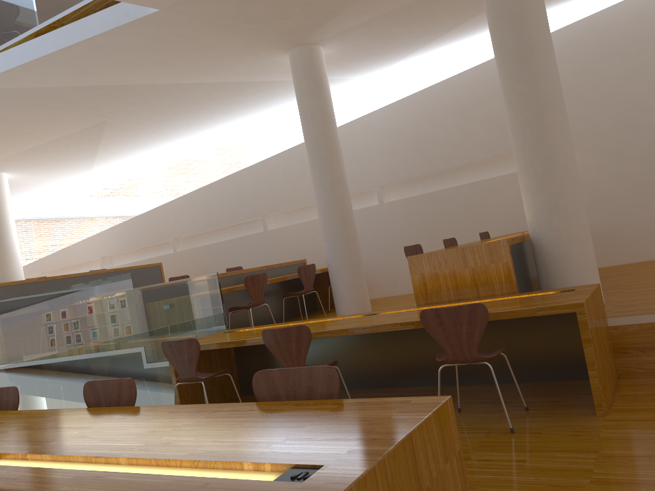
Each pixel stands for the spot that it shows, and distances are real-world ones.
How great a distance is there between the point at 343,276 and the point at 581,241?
9.99ft

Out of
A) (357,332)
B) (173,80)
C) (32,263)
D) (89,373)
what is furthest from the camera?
(32,263)

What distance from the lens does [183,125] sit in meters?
9.26

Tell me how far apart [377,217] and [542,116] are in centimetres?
443

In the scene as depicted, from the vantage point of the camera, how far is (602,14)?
674 centimetres

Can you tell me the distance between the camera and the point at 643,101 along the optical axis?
21.6 feet

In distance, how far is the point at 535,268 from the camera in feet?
15.0

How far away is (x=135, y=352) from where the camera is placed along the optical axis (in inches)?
177

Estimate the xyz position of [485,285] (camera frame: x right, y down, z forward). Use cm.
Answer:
(112, 28, 402)

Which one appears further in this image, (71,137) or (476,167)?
(71,137)

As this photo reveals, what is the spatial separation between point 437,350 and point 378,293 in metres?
4.37

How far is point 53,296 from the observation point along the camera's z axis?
250 inches

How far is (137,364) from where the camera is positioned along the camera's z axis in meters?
4.48

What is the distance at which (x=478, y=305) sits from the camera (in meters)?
3.01

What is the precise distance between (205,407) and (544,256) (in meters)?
3.00

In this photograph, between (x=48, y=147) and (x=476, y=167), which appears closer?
(x=476, y=167)

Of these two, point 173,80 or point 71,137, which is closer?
point 173,80

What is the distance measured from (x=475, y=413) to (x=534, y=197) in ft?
5.69

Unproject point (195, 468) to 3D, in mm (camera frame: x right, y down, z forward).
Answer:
(-350, 591, 1504)

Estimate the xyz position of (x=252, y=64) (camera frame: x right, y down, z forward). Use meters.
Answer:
(-0.94, -2.29, 7.17)

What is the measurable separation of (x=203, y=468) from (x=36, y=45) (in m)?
6.13

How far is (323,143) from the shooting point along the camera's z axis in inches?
264

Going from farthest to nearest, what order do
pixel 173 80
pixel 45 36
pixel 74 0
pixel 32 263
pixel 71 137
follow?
pixel 32 263
pixel 74 0
pixel 71 137
pixel 173 80
pixel 45 36
